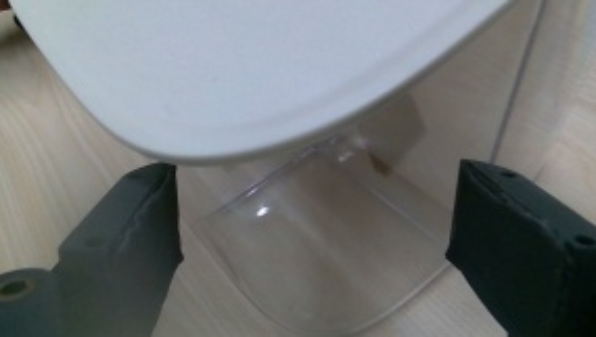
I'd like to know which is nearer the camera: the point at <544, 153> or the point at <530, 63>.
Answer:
the point at <530, 63>
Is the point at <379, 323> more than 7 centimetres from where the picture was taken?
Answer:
yes
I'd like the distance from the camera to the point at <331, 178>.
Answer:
approximately 21.6 centimetres
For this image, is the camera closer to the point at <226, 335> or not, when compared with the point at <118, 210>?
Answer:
no
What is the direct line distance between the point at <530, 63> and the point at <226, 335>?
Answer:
approximately 13.6 centimetres
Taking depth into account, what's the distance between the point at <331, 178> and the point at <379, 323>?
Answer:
approximately 7.2 centimetres
